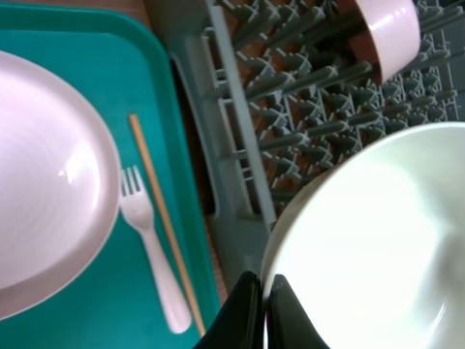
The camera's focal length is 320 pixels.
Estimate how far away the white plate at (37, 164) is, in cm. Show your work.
Physical span ≈ 17.3 cm
Edges: (36, 65), (36, 302)
Span in the image = 302 − 65 = 237 px
Depth = focal length × physical span / span in the image = 320 × 17.3 / 237 = 23.4 cm
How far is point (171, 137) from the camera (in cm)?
29.0
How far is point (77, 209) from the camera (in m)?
0.251
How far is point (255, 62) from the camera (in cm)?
32.6
